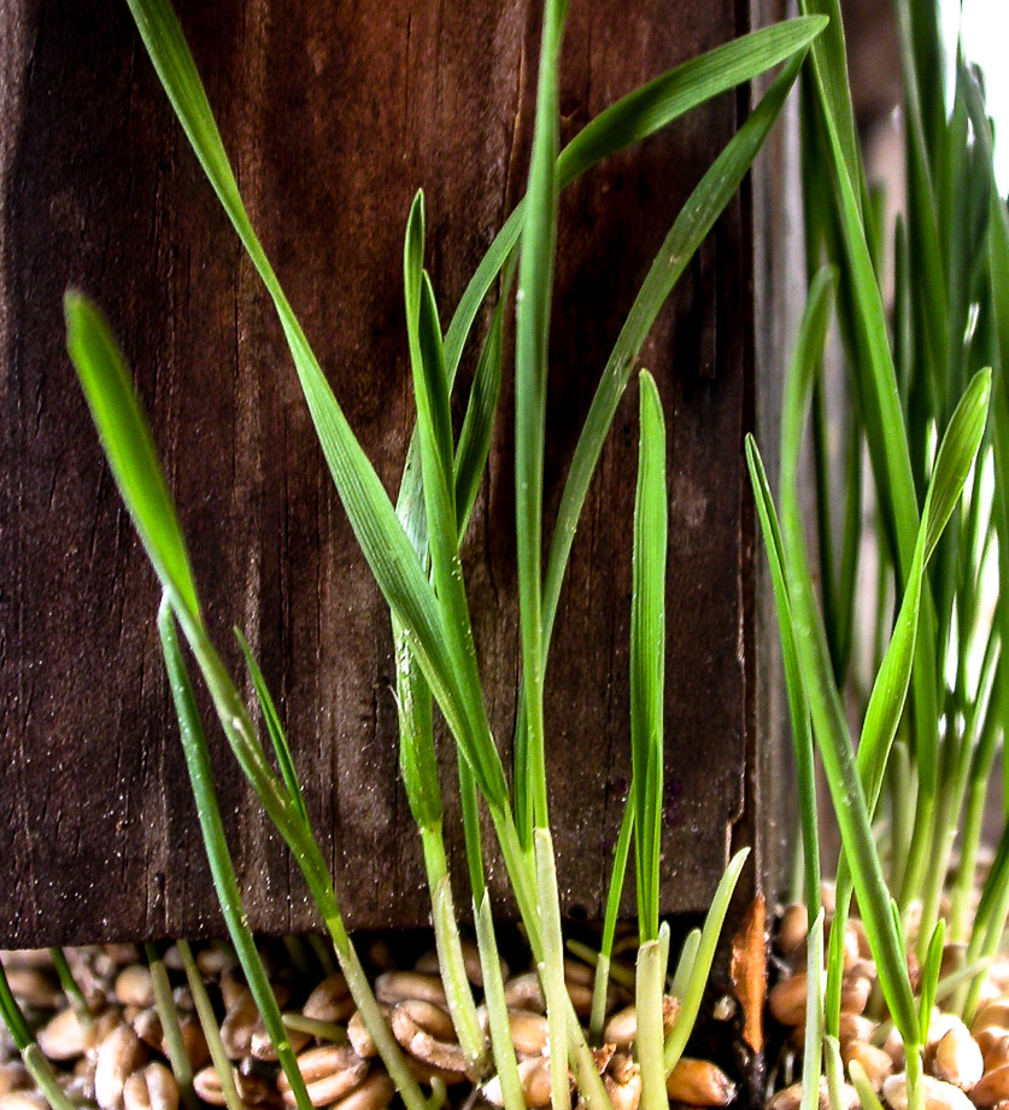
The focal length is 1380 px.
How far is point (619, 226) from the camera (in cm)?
10.5
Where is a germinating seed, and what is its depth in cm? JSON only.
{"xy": [958, 1057], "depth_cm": 9.9}
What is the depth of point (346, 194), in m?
0.10
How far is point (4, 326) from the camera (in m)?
0.10
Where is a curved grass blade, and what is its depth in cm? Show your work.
Location: (629, 349)
Opposite edges: (521, 831), (792, 59)
Apparent span = √((792 − 521)² + (831 − 59)²) = 818 px
True span ≈ 5.6 cm
Depth = focal length × true span / apparent span = 1380 × 5.6 / 818 = 9.4 cm
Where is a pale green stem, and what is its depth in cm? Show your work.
Location: (452, 951)
Opposite edges: (428, 828), (476, 1074)
Apparent span = √((476 − 428)² + (1074 − 828)²) = 251 px
True span ≈ 1.7 cm
Depth = focal length × true span / apparent span = 1380 × 1.7 / 251 = 9.3 cm
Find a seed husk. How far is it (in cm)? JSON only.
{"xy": [427, 1034], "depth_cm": 9.8}
